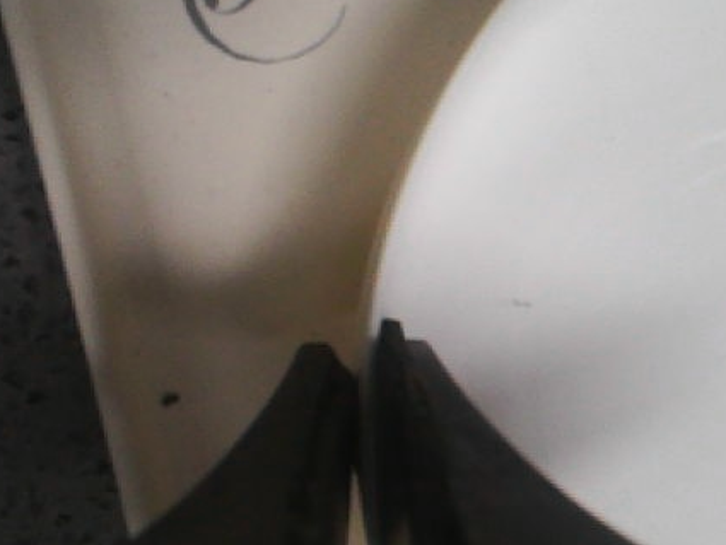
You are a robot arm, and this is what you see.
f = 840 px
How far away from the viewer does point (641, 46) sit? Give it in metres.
~0.164 m
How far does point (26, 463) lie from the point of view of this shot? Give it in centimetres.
~12.6 cm
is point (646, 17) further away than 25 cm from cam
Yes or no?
No
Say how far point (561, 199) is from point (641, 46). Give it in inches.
~1.4 in
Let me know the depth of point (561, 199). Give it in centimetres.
~16.2 cm
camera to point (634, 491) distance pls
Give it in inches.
~6.9 in
